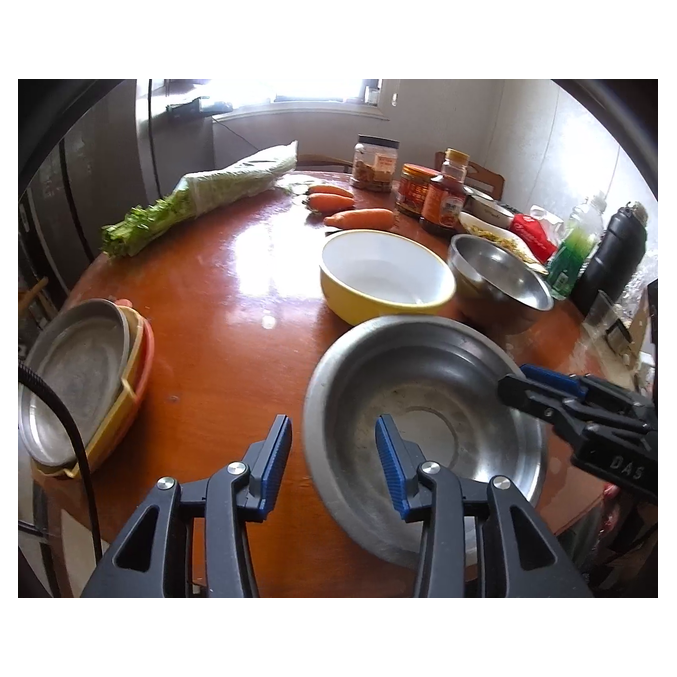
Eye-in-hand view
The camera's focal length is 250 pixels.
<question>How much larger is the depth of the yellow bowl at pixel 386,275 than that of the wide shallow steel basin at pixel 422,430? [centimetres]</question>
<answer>8.3</answer>
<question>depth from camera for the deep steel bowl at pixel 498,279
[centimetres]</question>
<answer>21.1</answer>
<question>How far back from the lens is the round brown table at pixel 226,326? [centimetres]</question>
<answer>18.6</answer>
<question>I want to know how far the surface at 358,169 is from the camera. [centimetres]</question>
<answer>43.4</answer>
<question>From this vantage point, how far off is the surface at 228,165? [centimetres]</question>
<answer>93.4</answer>
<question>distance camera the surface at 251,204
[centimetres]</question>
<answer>36.0</answer>
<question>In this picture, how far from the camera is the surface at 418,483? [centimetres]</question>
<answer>7.4</answer>
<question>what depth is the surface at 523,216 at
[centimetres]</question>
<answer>34.6</answer>
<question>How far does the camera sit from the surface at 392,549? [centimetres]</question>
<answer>6.9</answer>
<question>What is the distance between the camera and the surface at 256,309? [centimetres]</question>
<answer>20.1</answer>
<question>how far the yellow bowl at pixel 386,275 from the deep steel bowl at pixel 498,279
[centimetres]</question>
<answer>12.6</answer>
